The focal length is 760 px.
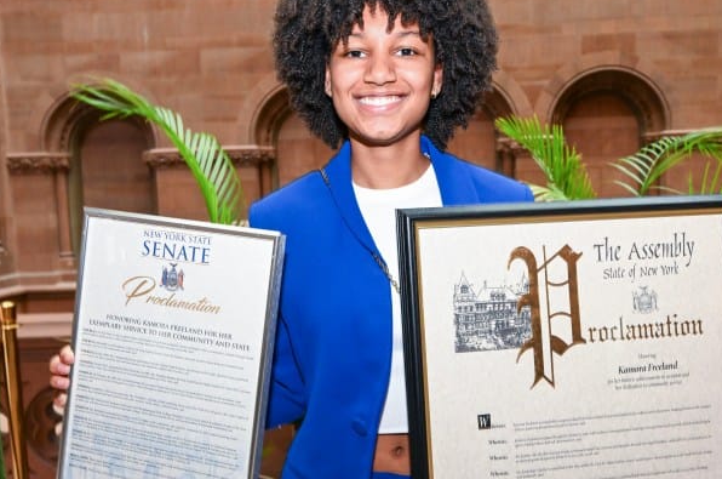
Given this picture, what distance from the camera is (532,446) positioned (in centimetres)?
140

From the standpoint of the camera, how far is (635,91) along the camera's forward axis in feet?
36.9

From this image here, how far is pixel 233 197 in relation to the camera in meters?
3.44

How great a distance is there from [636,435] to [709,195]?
0.50m

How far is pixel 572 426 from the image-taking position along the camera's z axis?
1.41 meters

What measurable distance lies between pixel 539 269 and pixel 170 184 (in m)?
10.7

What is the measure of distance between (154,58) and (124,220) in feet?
33.7

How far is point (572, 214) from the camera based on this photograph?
1.43 m

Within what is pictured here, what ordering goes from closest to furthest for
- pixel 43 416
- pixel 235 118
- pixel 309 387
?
1. pixel 309 387
2. pixel 43 416
3. pixel 235 118

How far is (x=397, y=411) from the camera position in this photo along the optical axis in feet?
5.15

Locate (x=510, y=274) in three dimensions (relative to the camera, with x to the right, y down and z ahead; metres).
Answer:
(0.28, 0.07, 1.42)

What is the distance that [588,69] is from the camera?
431 inches

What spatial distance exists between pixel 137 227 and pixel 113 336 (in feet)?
0.91

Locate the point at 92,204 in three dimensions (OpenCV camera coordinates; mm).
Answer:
(-4252, -547, 12292)

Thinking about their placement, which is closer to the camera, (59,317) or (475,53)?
(475,53)

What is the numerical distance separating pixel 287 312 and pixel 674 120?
1057 cm

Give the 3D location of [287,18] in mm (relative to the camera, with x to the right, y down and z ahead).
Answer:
(-167, -507, 1778)

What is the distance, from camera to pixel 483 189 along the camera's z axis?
5.58 feet

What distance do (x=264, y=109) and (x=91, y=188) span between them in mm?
3240

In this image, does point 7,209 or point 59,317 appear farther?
point 7,209

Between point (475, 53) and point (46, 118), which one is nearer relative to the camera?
point (475, 53)

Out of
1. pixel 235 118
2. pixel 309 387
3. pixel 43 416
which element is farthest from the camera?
pixel 235 118

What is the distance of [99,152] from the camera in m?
12.4
